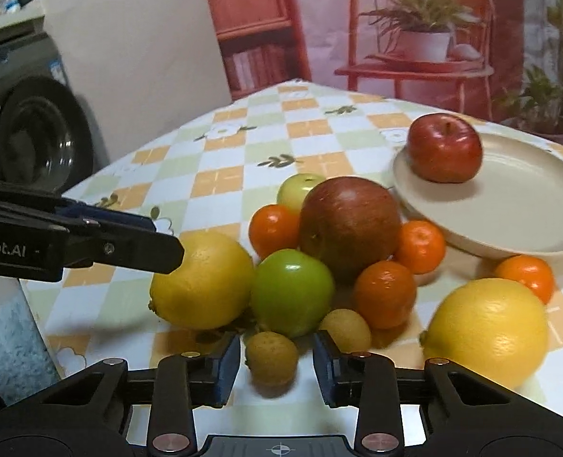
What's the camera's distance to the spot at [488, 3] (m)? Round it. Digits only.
0.70
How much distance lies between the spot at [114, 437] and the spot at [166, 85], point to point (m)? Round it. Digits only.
1.31
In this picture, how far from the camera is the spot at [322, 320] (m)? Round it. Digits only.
0.19
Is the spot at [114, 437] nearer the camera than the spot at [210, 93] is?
yep
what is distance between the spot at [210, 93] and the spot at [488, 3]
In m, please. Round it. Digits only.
0.95
